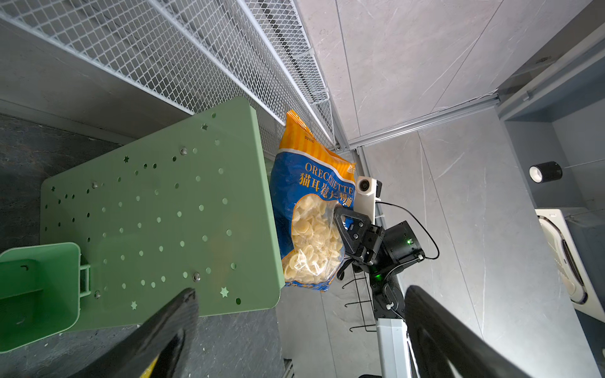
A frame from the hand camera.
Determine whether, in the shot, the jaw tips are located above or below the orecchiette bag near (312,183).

Below.

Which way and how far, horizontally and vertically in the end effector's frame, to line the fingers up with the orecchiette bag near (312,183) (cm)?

Right: 1.8 cm, then down: 6.0 cm.

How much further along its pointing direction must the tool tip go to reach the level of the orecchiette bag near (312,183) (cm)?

Approximately 22.1 cm.

